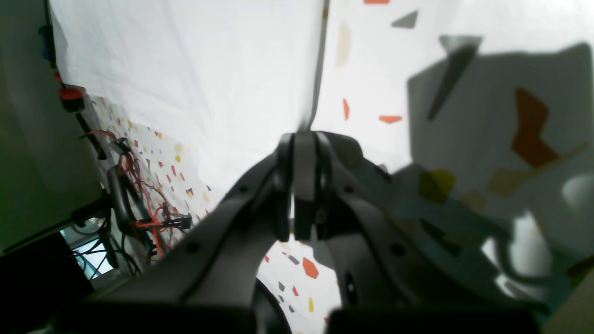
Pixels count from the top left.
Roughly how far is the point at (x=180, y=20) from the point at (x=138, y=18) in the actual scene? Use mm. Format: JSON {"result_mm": 73}
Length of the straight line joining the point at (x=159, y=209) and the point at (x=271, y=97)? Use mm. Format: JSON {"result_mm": 326}
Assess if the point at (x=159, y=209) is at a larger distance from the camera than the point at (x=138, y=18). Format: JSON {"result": true}
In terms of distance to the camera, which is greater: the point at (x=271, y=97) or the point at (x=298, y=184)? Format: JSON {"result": "point at (x=271, y=97)"}
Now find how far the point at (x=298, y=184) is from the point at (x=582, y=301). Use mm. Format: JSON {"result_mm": 91}
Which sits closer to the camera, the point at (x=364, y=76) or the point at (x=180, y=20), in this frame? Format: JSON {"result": "point at (x=364, y=76)"}
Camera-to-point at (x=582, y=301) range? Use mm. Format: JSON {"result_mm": 70}
